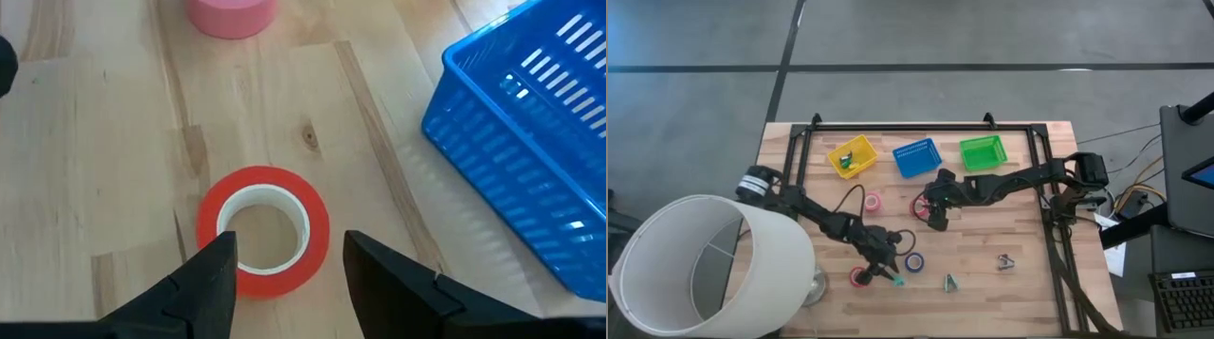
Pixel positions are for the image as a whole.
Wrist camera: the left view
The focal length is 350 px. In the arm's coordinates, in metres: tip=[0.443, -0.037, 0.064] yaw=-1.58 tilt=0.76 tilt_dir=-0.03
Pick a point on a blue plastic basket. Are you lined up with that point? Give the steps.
Blue plastic basket: at (535, 149)
Spot straight below the gripper: (286, 275)
Gap right in the picture ≈ 0.106 m
Gap up in the picture ≈ 0.049 m
Picture right, in the arm's axes = (cos(yaw), sin(yaw)) = (cos(-1.58), sin(-1.58)) = (-0.009, -1.000)
Picture up, in the arm's axes = (-sin(yaw), cos(yaw)) = (1.000, -0.009)
Move = gap right × picture right + gap up × picture up = 0.106 × (-0.009, -1.000) + 0.049 × (1.000, -0.009) = (0.048, -0.106) m
Target = tip + move = (0.443, -0.037) + (0.048, -0.106) = (0.491, -0.143) m
Distance to move = √(0.048² + (-0.106)²) = 0.116 m
Lined up (within 0.02 m)? 0.116 ≥ 0.02, so no
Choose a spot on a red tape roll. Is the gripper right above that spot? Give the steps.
Red tape roll: at (262, 227)
Spot straight below the gripper: (286, 275)
Gap right in the picture ≈ -0.010 m
Gap up in the picture ≈ 0.029 m
Picture right, in the arm's axes = (cos(yaw), sin(yaw)) = (cos(-1.58), sin(-1.58)) = (-0.009, -1.000)
Picture up, in the arm's axes = (-sin(yaw), cos(yaw)) = (1.000, -0.009)
Move = gap right × picture right + gap up × picture up = -0.010 × (-0.009, -1.000) + 0.029 × (1.000, -0.009) = (0.029, 0.010) m
Target = tip + move = (0.443, -0.037) + (0.029, 0.010) = (0.472, -0.027) m
Distance to move = √(0.029² + 0.010²) = 0.031 m
Lined up (within 0.02 m)? 0.031 ≥ 0.02, so no
